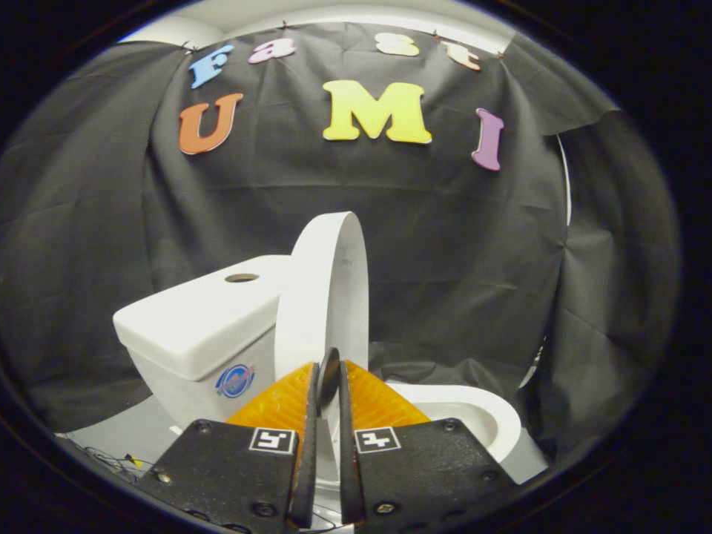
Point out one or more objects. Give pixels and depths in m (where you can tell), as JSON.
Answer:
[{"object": "small round sticker", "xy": [233, 380], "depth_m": 0.167}, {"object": "white bowl", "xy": [480, 418], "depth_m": 0.401}, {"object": "black cloth wall", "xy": [73, 222]}, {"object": "pale floor", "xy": [127, 431]}, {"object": "toilet lid", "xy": [324, 297]}]

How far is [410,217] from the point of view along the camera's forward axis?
0.88 m

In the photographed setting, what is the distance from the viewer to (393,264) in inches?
37.25

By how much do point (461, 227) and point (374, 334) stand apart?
0.66m

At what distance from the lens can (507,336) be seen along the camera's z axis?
0.91m

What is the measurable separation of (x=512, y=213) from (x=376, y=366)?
1037mm

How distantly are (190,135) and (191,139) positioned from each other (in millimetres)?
34

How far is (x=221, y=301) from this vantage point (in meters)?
0.20

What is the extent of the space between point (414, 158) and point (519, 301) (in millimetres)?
817

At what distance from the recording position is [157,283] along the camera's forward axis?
2.676 ft

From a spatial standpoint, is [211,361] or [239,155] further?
[239,155]

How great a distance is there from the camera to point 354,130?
760mm

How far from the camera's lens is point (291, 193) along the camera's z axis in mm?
861

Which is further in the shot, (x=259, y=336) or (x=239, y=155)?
(x=239, y=155)

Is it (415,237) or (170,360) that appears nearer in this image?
(170,360)

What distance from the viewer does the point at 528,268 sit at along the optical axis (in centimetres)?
82.7

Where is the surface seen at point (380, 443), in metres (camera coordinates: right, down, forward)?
(0.011, 0.070, 0.060)

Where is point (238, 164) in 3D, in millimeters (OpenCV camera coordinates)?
(-471, -493, 811)
